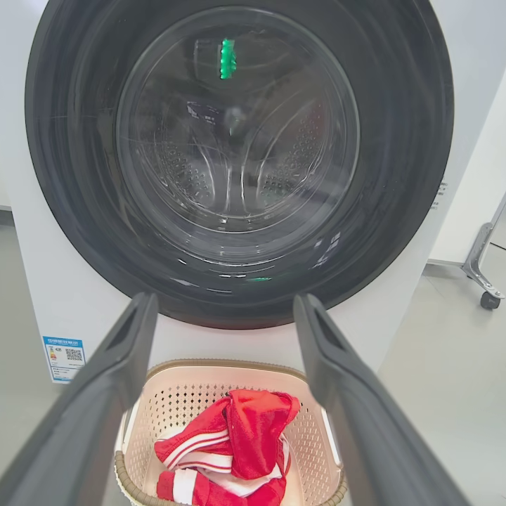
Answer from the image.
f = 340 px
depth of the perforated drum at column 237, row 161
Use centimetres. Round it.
It's roughly 44 cm from the lens.
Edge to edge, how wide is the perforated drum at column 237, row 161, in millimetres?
It's about 290 mm across.
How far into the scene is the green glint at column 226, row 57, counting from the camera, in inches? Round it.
I'd estimate 15 in.
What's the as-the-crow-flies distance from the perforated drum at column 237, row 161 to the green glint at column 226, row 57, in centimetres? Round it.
12 cm
